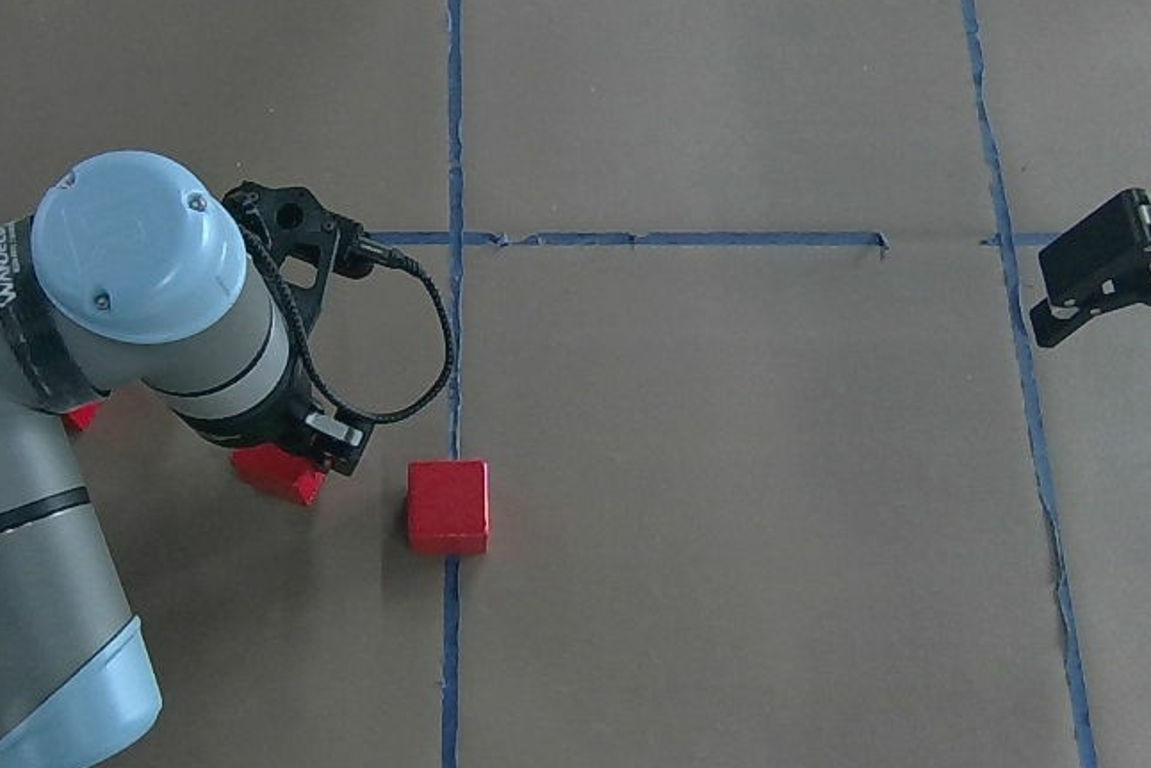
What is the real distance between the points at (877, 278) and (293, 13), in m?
0.49
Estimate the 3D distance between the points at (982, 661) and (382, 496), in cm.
40.0
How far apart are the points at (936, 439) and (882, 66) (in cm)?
29.7
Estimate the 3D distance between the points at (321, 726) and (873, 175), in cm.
55.6
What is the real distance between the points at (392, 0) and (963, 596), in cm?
60.4
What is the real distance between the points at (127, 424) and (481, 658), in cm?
28.8
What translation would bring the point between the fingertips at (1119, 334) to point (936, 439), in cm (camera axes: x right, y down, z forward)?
-1.3, 6.2, 21.9
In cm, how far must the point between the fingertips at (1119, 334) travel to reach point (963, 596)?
24.4
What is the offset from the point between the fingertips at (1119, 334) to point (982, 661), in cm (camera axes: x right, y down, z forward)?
-0.3, 20.2, 16.5
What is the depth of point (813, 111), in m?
0.94
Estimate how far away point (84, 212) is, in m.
0.49
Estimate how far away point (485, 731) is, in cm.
77.4
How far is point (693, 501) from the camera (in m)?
0.83
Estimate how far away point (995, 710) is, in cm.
78.5
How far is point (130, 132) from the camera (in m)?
0.93
